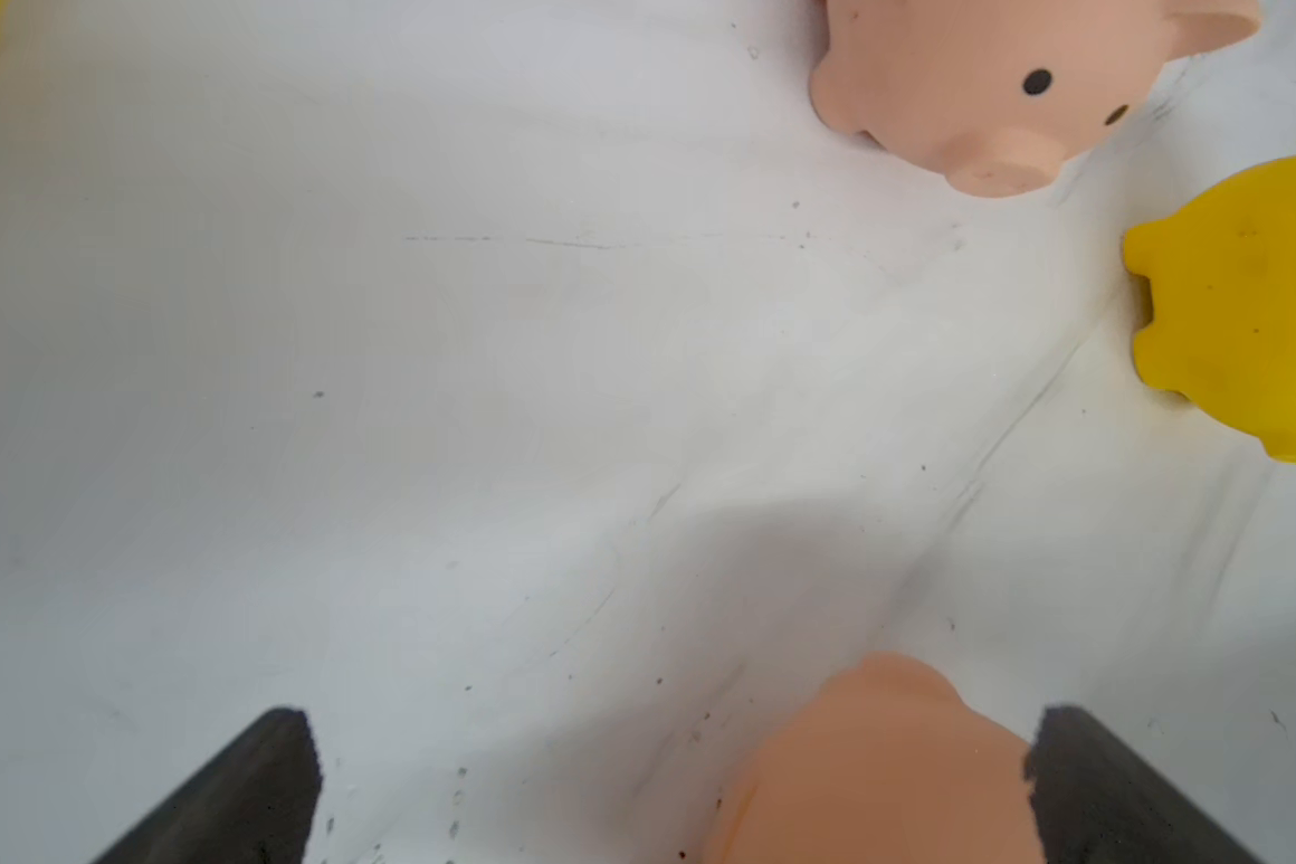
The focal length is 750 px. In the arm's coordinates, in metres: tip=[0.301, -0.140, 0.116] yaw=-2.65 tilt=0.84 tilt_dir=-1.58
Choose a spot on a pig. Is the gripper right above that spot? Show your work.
Pig: at (869, 860)
Going straight down, the gripper lands at: (478, 644)
Error right in the image: about 0.062 m
Error up in the image: about -0.033 m
Image right, in the arm's axes = (cos(yaw), sin(yaw)) = (cos(-2.65), sin(-2.65)) = (-0.882, -0.472)
Image up, in the arm's axes = (-sin(yaw), cos(yaw)) = (0.472, -0.882)
Move = error right * image right + error up * image up = 0.062 * (-0.882, -0.472) + (-0.033) * (0.472, -0.882) = (-0.070, 0.000) m
New position = tip + move = (0.301, -0.140) + (-0.070, 0.000) = (0.231, -0.140) m
Distance to move = sqrt((-0.070)^2 + 0.000^2) = 0.070 m
Lined up (within 0.02 m)? 0.070 >= 0.02, so no
